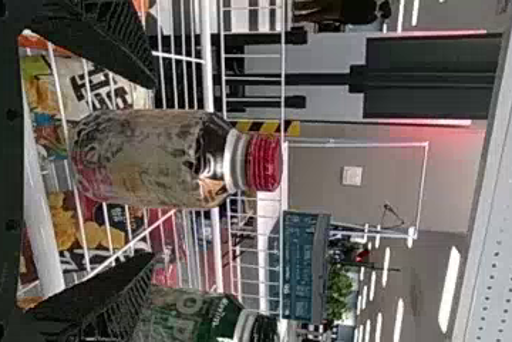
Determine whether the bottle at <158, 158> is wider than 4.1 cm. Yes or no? Yes
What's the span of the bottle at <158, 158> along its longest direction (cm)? I make the bottle at <158, 158> about 12.9 cm.
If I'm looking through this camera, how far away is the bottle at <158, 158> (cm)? Roughly 18.0 cm from the viewpoint.
